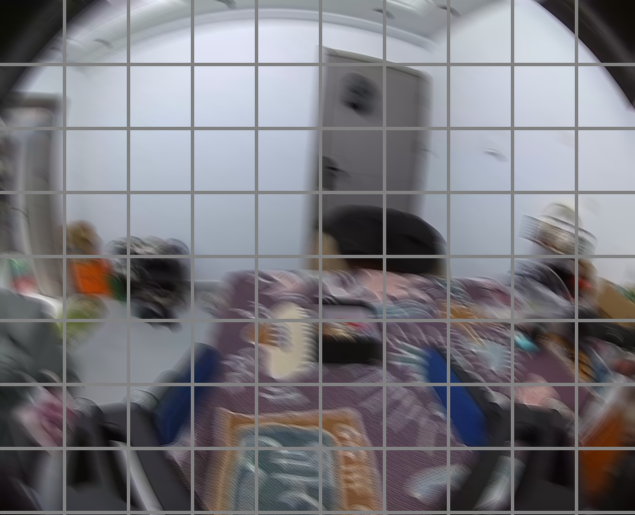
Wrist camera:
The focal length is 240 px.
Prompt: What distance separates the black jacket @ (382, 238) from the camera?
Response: I'd say 0.88 m.

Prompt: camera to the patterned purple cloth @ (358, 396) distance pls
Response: The patterned purple cloth @ (358, 396) sits about 0.33 m away.

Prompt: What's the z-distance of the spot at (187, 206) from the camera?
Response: Roughly 1.64 m.

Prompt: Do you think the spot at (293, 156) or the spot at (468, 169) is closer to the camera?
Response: The spot at (468, 169) sits closer.

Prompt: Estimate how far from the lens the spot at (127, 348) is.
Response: 1.21 m or so.

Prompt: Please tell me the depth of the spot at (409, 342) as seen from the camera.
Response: Around 0.45 m.

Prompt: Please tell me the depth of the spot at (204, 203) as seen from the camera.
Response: Estimated at 1.66 m.

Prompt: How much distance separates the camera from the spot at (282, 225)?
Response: The camera is 1.84 m from the spot at (282, 225).

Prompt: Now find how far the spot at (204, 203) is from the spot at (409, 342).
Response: I get 1.75 m.

